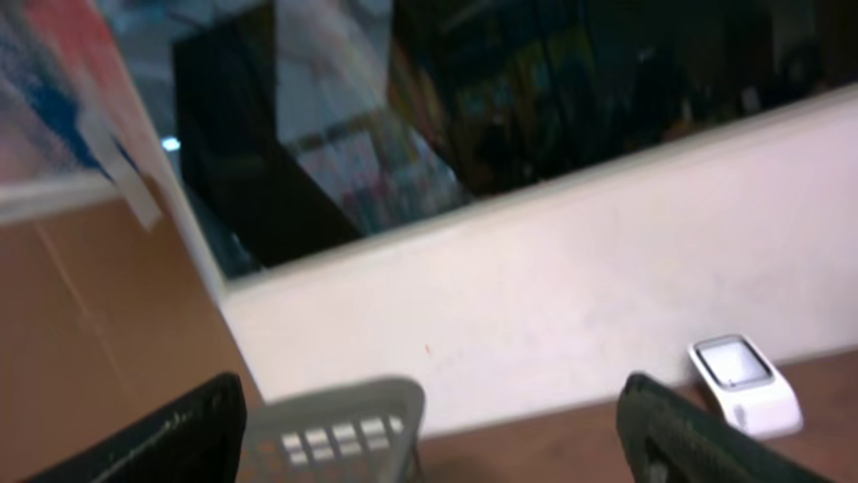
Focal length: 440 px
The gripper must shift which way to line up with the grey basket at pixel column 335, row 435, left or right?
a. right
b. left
b.
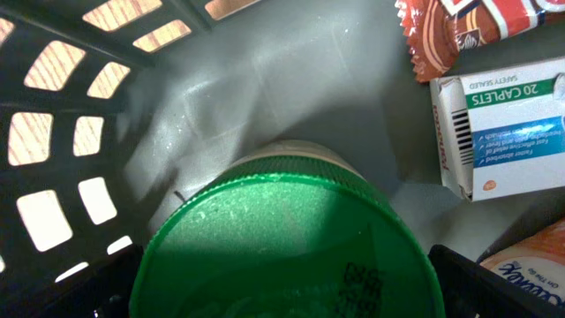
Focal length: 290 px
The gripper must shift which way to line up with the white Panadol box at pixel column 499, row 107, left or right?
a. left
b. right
b.
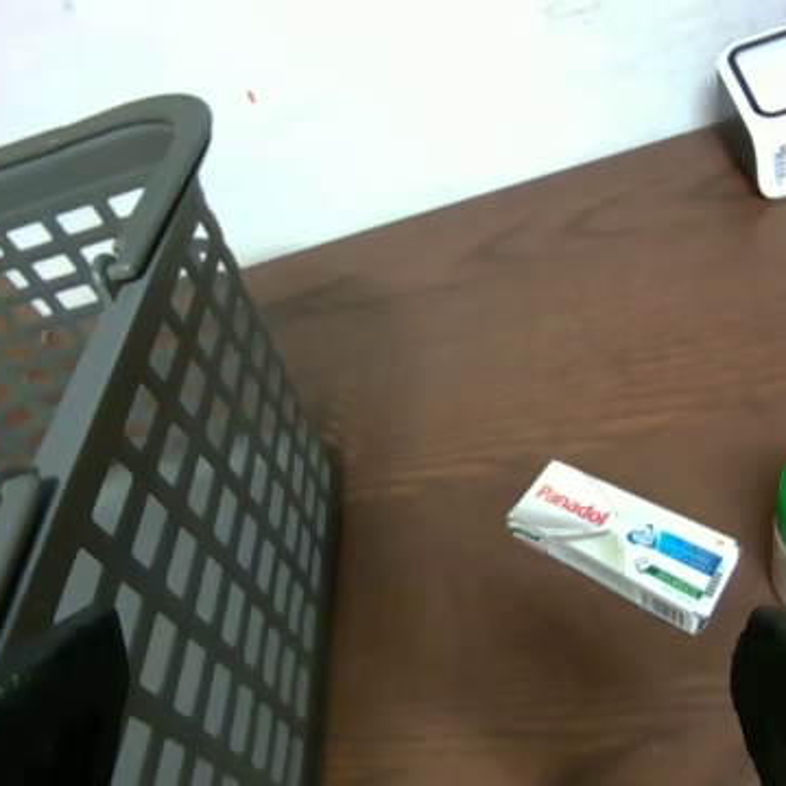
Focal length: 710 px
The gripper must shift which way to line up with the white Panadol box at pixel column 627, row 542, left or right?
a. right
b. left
a.
